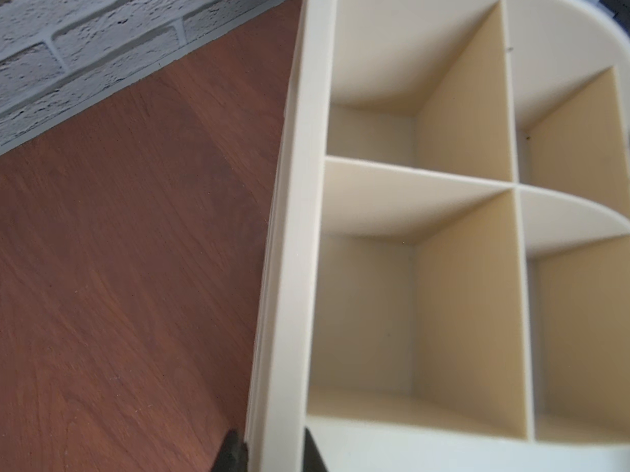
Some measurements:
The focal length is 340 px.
Alignment to the organizer located at (x=514, y=297), two components please: lateral and vertical. Report lengths in mm. No need to be exact. Answer in JSON. Positive means left and up.
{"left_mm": -64, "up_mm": 36}
How much farther forward along the gripper's pointing direction is the organizer located at (x=514, y=297) than the fingertips in mm? No need to be exact. Answer in JSON.
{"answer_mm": 12}
